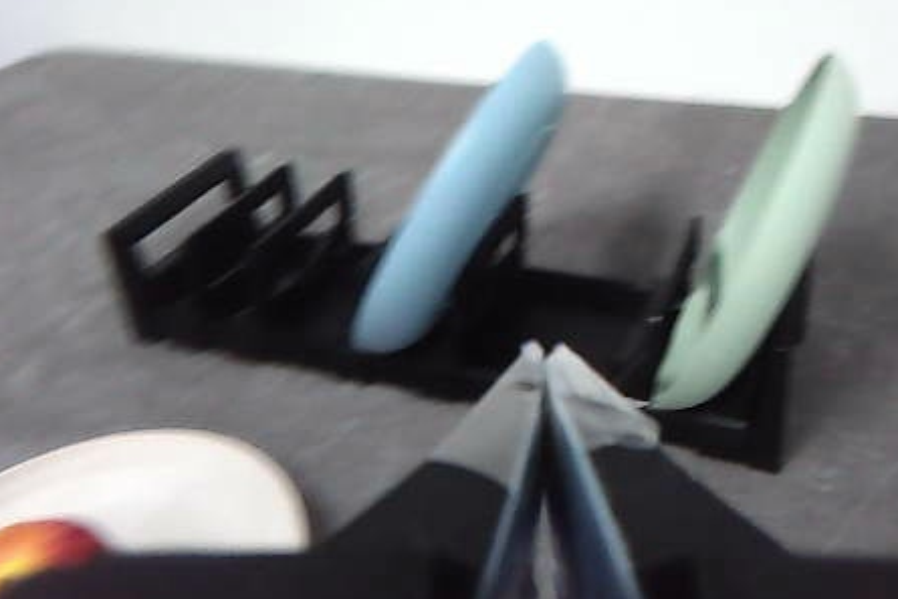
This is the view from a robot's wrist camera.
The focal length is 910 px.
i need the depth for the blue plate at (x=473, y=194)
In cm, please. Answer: 41.9 cm
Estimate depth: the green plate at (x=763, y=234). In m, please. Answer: 0.382 m
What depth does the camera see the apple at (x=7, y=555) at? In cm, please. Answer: 35.1 cm
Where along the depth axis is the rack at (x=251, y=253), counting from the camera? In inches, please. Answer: 20.3 in
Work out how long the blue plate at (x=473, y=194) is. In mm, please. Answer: 185 mm
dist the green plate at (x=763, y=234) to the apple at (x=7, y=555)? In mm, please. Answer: 324 mm
